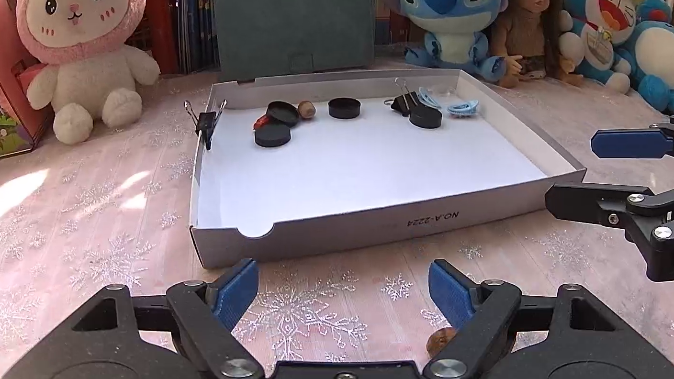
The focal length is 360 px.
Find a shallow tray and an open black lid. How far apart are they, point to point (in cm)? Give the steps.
Shallow tray: at (372, 223), depth ≈ 21.4 cm
Open black lid: at (283, 113), depth ≈ 34.6 cm
Offset in the image plane ≈ 12.0 cm
Depth offset = 34.6 - 21.4 = 13.2 cm
Distance = √(offset in the image plane² + depth offset²) = √(12.0² + 13.2²) = 17.8 cm
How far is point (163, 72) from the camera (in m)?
0.459
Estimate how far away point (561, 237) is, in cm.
23.9
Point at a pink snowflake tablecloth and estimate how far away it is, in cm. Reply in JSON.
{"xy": [84, 211], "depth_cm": 23.5}
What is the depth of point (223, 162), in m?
0.293
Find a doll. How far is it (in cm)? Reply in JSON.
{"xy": [532, 19], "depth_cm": 49.2}
